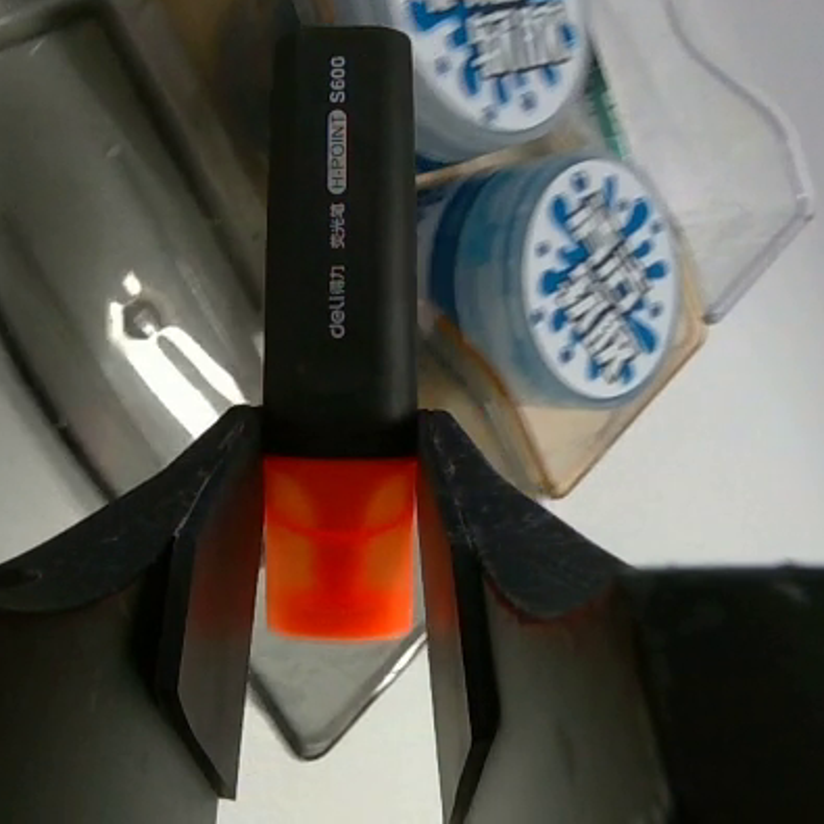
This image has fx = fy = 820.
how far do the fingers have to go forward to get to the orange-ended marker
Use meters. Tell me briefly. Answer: 0.007 m or so.
